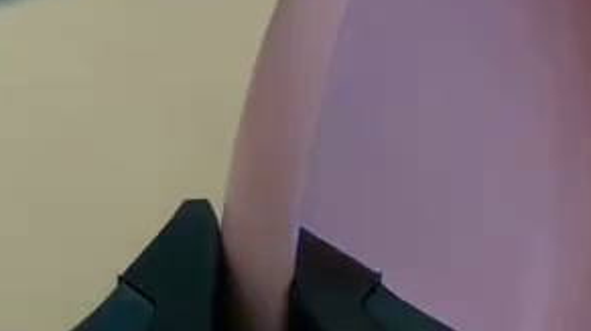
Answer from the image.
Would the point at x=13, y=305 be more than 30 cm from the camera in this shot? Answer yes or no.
yes

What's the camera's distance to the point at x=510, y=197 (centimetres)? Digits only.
19.6

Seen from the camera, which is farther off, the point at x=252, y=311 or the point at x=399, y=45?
point at x=399, y=45

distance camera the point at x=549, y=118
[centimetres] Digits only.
20.3

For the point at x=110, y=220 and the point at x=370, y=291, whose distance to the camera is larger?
point at x=110, y=220

